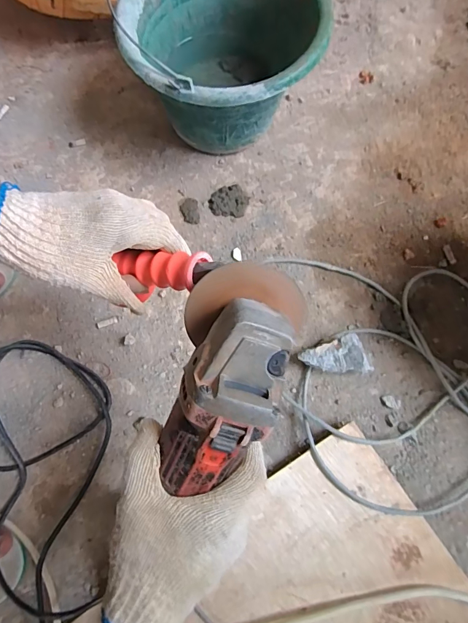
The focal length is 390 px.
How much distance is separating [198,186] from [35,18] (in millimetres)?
429

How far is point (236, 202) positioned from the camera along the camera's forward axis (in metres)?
0.612

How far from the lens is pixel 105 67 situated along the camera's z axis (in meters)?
0.654

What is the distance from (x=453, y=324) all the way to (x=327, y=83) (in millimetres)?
439

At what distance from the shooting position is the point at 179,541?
0.865 ft

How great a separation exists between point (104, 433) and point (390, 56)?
0.756 m

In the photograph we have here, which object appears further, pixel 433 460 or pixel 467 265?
pixel 467 265

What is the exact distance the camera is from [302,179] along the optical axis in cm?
63.8

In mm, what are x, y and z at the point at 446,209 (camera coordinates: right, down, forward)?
(318, -154, 638)

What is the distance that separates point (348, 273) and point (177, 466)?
0.419 metres

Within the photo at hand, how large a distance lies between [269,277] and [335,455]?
314 mm

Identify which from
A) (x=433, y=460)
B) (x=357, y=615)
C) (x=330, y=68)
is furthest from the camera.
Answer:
(x=330, y=68)

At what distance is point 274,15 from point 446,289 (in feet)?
1.489

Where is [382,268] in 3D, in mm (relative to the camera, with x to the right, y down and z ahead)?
(217, -62, 613)

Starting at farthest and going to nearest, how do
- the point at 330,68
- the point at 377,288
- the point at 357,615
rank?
1. the point at 330,68
2. the point at 377,288
3. the point at 357,615

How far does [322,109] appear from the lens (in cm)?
67.3

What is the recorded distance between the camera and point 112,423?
513 mm

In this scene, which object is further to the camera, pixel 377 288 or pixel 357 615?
pixel 377 288

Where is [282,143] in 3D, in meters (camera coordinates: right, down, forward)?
(0.074, -0.270, 0.650)

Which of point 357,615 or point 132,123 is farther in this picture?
point 132,123

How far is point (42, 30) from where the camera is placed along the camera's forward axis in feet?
2.175

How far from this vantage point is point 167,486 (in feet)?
0.942

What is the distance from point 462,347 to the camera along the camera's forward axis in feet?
1.902
